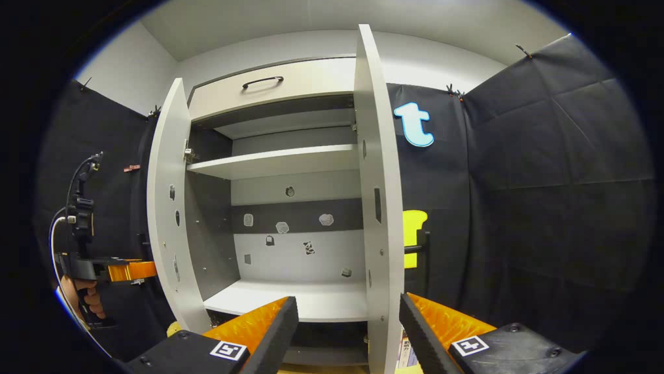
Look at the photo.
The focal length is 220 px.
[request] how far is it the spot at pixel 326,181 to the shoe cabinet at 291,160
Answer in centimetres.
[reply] 25.0 centimeters
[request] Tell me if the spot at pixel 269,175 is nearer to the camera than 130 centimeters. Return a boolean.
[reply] true
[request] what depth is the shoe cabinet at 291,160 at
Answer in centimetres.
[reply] 54.3 centimeters
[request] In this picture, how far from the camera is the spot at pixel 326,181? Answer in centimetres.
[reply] 76.9 centimeters
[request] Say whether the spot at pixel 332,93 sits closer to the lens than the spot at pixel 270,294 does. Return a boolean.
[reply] true
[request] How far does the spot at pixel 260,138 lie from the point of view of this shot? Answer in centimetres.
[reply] 77.3 centimeters
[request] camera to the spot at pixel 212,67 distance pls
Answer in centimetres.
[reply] 112.0 centimeters
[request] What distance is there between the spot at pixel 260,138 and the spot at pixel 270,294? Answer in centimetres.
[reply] 63.8 centimeters
